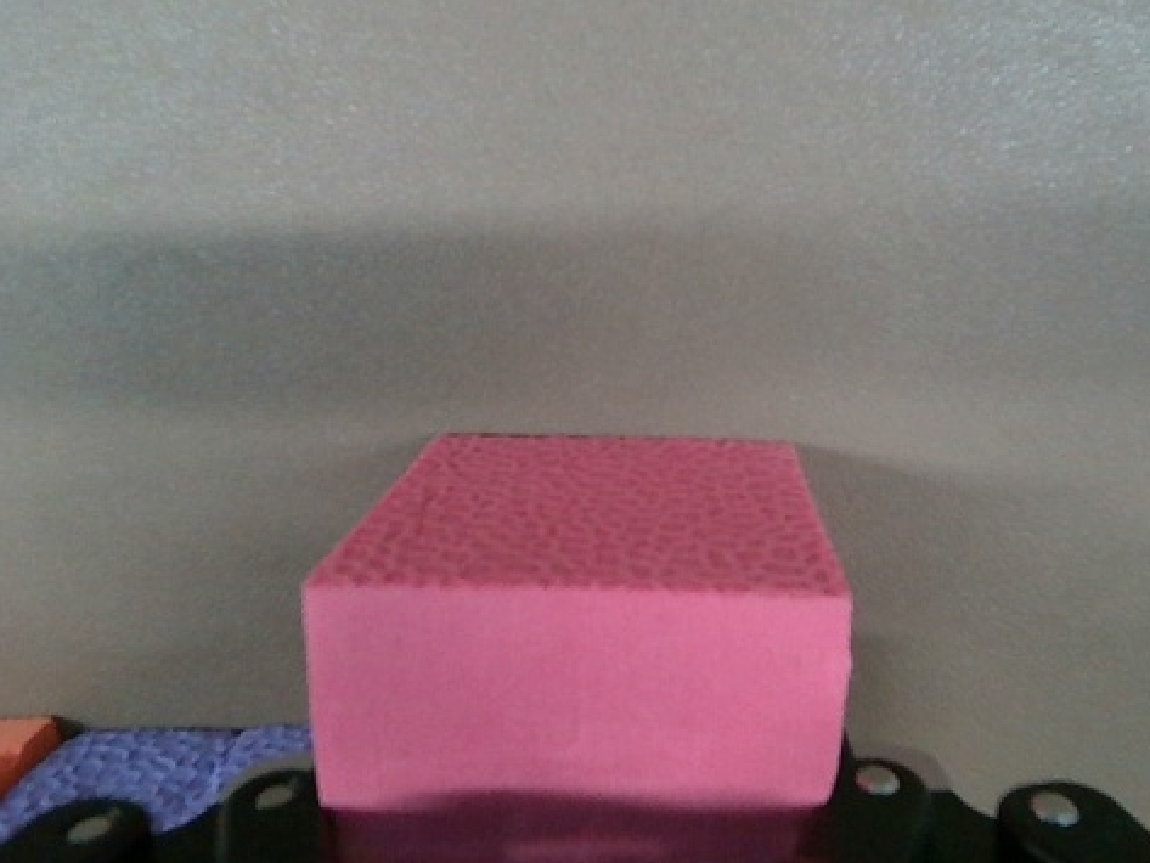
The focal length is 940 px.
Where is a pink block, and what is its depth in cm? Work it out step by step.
Position in the image: (557, 618)
Edge pixels: (305, 624), (849, 620)
Size in pixels = √((849 - 305)² + (624 - 620)²) = 544 px
Actual size ≈ 6.0 cm
Depth = focal length · actual size / size in pixels = 940 · 6.0 / 544 = 10.4 cm
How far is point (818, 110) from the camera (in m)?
0.146
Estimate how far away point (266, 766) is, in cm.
11.7
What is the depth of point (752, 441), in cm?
15.5
